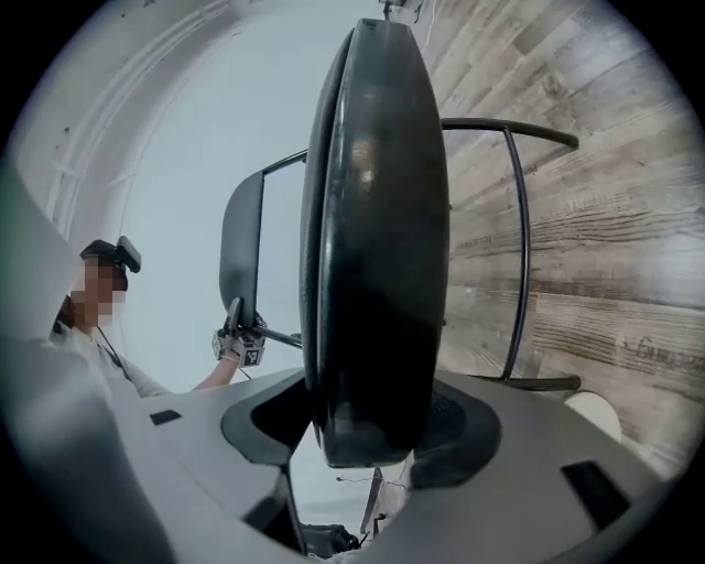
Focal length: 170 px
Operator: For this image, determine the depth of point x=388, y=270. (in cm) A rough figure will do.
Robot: approx. 5 cm
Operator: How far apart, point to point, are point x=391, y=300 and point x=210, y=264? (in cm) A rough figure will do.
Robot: approx. 102 cm
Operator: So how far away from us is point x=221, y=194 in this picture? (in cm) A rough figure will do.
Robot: approx. 70 cm
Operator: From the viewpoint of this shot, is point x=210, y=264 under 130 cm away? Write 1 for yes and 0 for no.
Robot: 1
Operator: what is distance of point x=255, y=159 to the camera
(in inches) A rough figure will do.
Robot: approx. 28 in
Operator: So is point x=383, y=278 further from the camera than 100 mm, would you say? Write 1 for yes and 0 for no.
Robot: 0
